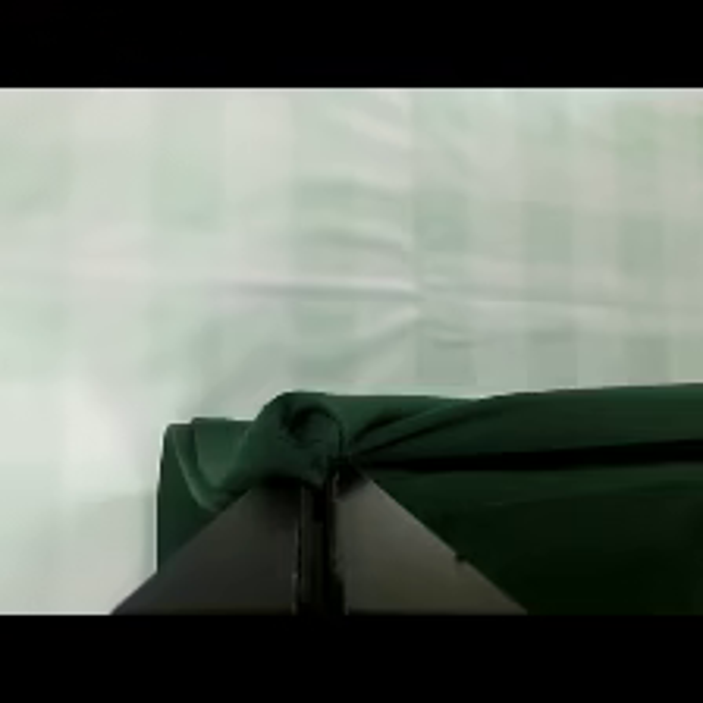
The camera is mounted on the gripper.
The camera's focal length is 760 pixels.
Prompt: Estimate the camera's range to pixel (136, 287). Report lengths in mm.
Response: 379 millimeters

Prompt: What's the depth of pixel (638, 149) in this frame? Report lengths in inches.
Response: 19.9 inches

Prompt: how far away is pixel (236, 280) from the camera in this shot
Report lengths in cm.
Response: 39.7 centimeters

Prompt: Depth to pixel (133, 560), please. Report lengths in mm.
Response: 363 millimeters

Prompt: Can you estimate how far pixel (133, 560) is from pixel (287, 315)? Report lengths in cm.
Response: 14.7 centimeters

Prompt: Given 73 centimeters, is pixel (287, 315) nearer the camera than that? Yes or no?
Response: Yes

